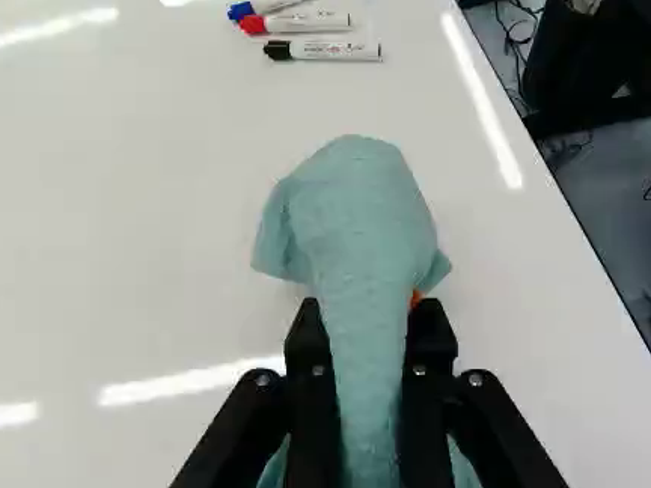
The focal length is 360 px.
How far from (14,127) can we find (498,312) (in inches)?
19.03

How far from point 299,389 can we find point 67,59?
483 millimetres

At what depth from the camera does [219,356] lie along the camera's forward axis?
0.845ft

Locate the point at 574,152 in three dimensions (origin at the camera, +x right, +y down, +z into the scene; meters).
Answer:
(0.845, -0.308, 1.117)

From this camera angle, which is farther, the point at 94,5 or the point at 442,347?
the point at 94,5

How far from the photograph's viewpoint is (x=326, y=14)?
0.370m

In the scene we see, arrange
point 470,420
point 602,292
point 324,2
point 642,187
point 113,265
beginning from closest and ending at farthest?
point 470,420
point 602,292
point 113,265
point 324,2
point 642,187

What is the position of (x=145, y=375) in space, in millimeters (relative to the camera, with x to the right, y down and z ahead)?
(-119, 88, 260)

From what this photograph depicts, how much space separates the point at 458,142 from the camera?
299mm

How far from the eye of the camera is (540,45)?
1.036 meters

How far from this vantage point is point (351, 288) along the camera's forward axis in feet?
0.459

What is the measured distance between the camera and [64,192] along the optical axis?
342 mm

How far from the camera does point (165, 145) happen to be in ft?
1.137

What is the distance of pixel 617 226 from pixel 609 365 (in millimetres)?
1064

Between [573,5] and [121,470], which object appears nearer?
[121,470]

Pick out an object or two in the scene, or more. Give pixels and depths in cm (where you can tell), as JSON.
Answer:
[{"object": "worktop", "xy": [98, 198], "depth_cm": 33.2}, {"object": "green towel", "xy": [354, 214]}, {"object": "white bench", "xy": [98, 229], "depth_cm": 31.8}]

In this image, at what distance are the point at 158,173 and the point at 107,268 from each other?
9.0 cm

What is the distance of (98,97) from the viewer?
0.389 meters
